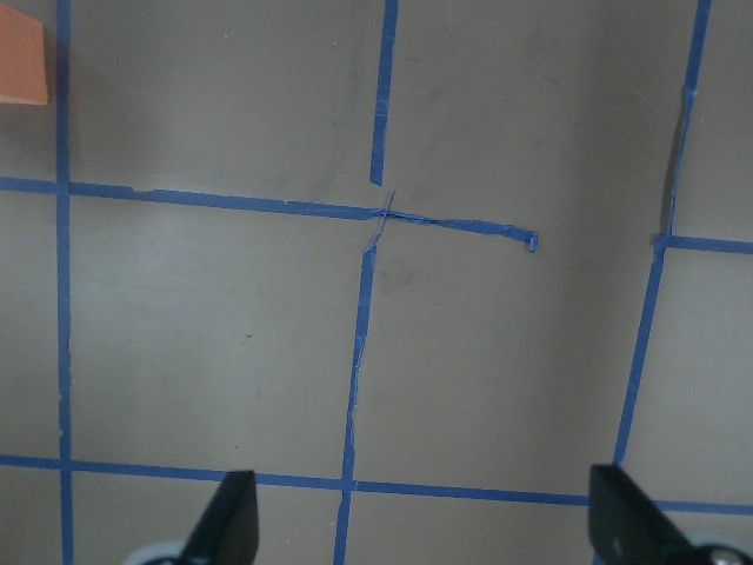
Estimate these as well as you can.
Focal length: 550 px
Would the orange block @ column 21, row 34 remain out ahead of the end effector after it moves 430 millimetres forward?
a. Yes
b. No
b.
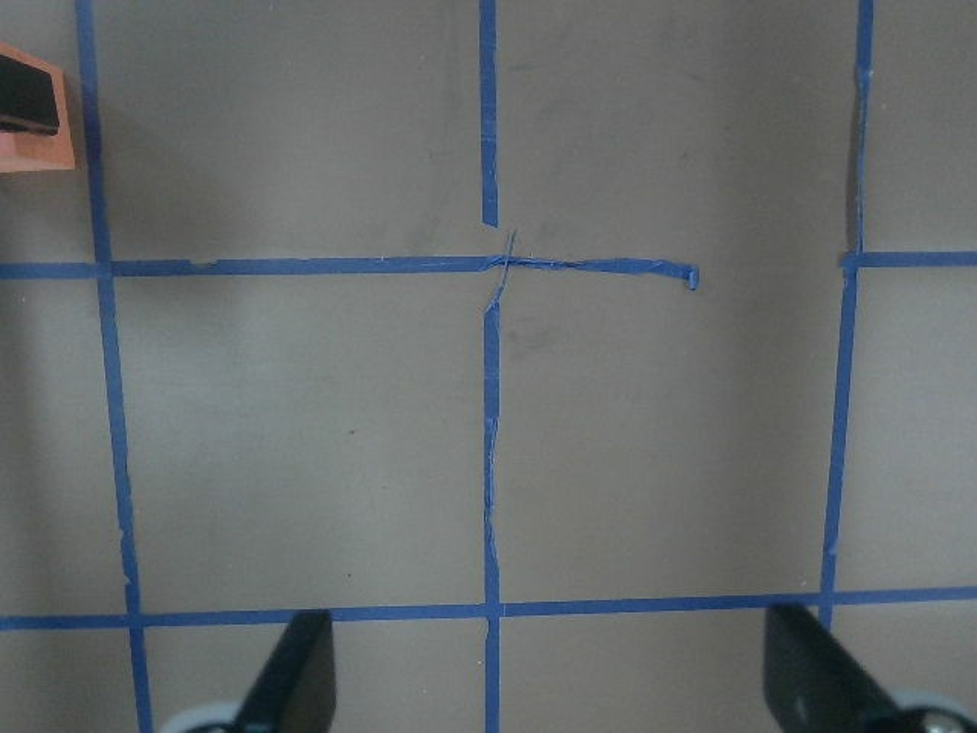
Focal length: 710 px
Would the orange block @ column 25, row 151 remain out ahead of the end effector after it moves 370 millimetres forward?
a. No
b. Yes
a.
